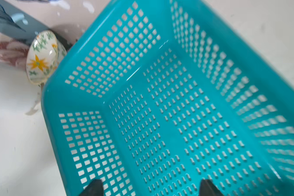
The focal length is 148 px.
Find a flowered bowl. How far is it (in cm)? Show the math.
Location: (43, 58)
Opposite edges: (28, 77), (56, 37)
Span in the image = √((56 - 28)² + (77 - 37)²) = 49 px
True span ≈ 11.2 cm
Depth = focal length · true span / span in the image = 148 · 11.2 / 49 = 33.8 cm
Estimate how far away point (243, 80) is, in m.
0.157
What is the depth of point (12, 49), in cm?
37.4
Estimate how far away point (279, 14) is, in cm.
20.5
